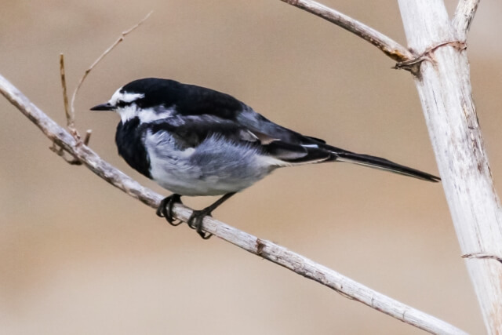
**Question:** Report the depth value at the bird at (212, 143). A rough figure will do.
**Answer:** ~52 centimeters.

**Question:** How long is the bird at (212, 143)? A rough figure will do.
**Answer:** ~18 centimeters.

